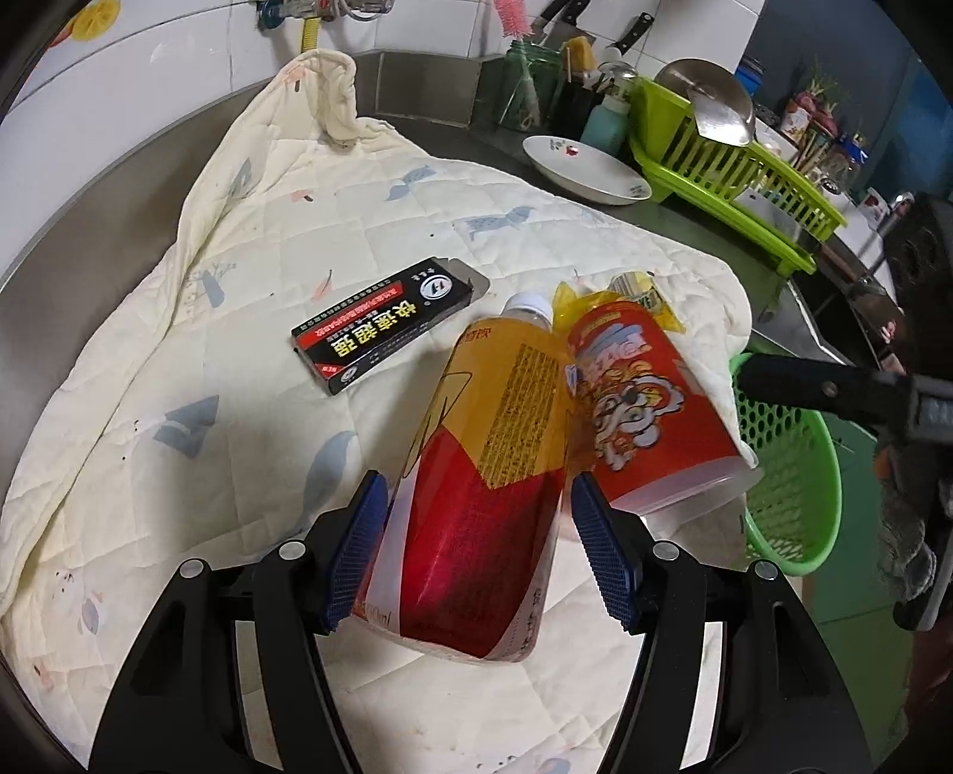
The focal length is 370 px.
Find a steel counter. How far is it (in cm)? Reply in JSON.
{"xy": [464, 142], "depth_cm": 44.3}
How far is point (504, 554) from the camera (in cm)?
10.7
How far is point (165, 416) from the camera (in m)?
0.161
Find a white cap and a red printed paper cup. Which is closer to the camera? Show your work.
White cap: pixel (530, 303), depth ≈ 19.8 cm
Red printed paper cup: pixel (648, 411), depth ≈ 14.1 cm
Comparison: 14.1 < 19.8
Closer: red printed paper cup
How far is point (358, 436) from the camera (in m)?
0.185
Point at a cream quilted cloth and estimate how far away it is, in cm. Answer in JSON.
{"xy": [179, 357], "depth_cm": 18.2}
